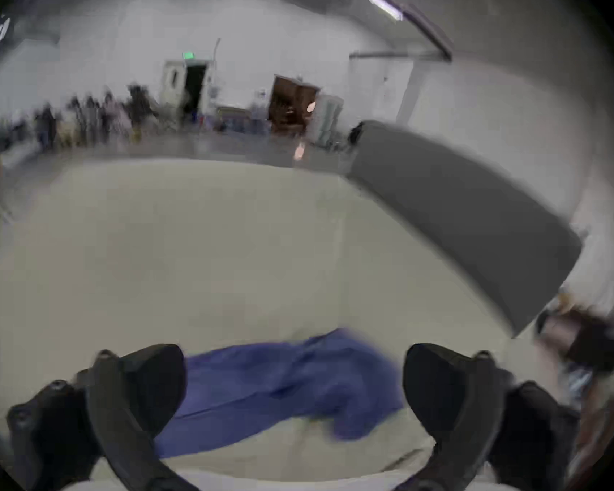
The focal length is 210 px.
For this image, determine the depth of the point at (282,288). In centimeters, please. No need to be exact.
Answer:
51cm
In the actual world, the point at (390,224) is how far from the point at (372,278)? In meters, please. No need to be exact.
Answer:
0.56m
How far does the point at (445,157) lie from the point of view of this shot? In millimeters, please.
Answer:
850mm
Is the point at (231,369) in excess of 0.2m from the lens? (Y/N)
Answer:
Y
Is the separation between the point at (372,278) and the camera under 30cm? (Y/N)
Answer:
N
